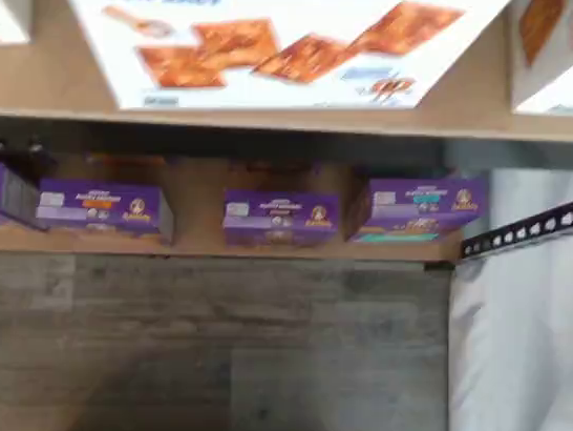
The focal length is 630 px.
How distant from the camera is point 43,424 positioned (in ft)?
3.139

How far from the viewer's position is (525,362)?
0.971 m

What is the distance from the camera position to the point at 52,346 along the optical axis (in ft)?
3.202

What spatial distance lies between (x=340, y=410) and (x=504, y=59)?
78.1cm

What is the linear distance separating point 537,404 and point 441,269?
24.5 centimetres

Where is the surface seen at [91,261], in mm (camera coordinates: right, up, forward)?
(-308, -72, 1001)

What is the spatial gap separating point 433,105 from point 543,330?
30.62 inches

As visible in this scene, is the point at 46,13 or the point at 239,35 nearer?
the point at 239,35

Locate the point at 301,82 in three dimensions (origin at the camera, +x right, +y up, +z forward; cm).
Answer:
(0.6, 5.5, 26.4)

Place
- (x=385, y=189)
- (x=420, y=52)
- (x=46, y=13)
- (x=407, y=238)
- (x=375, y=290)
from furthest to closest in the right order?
(x=375, y=290), (x=407, y=238), (x=385, y=189), (x=46, y=13), (x=420, y=52)

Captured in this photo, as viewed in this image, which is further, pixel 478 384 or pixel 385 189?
pixel 478 384

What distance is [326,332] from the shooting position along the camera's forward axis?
101.3 cm

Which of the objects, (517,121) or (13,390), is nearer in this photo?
(517,121)

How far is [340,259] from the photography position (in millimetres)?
1033

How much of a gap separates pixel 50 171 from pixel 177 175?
187mm

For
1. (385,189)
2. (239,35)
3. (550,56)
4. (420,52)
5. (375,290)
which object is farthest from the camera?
(375,290)

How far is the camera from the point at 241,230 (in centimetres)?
78.1

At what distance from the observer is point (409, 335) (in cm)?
102.3

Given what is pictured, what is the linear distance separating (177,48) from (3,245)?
0.801 metres

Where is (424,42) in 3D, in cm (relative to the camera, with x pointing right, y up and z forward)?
(5.0, 6.3, 23.2)

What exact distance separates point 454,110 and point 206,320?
2.478ft

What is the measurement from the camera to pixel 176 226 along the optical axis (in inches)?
37.11

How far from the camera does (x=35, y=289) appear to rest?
0.987m
